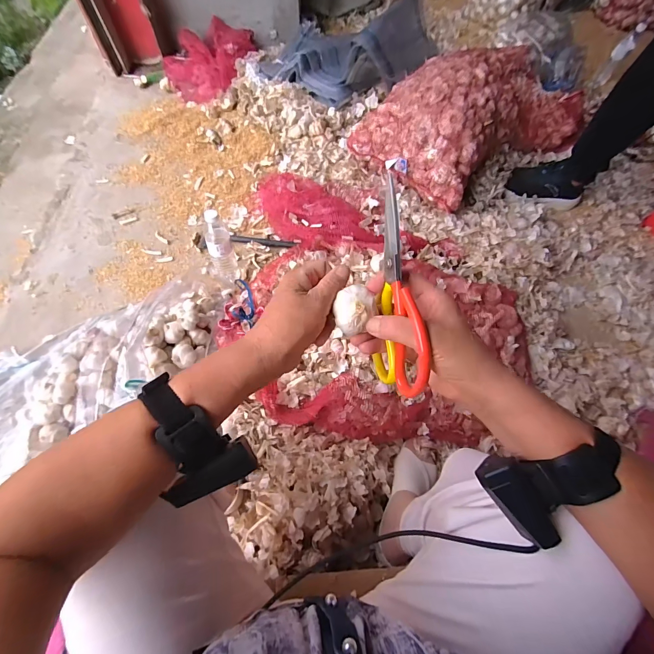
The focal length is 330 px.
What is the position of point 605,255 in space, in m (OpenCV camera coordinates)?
(0.896, -0.229, 1.056)

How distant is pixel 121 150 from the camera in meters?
1.179

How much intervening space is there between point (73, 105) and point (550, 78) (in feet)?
6.276

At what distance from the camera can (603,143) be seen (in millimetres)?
921

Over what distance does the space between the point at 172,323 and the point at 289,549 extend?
0.552 meters

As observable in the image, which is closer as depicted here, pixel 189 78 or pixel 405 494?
pixel 405 494

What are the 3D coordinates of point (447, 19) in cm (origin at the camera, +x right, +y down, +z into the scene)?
(59.8, -153.3, 163.6)

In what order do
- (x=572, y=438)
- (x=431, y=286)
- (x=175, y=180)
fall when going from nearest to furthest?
(x=572, y=438) → (x=431, y=286) → (x=175, y=180)

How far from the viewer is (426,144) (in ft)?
2.930

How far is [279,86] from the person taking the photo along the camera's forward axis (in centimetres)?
117.9

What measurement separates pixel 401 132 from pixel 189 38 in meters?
1.076

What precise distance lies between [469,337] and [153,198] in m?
1.140

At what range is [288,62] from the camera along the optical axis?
1219 mm

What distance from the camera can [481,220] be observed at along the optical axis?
3.221ft

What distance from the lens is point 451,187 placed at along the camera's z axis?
914 mm

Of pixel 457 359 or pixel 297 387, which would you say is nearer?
pixel 457 359

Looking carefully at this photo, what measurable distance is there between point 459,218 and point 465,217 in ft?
0.070

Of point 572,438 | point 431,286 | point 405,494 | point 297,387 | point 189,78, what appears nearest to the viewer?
point 572,438

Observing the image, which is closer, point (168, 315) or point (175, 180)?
point (168, 315)

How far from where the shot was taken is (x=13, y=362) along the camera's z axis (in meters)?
0.762

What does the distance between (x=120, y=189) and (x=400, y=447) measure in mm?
1173

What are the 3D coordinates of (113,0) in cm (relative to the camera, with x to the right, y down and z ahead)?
(-78.0, -119.6, 120.3)

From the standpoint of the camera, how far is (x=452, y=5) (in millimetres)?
1693
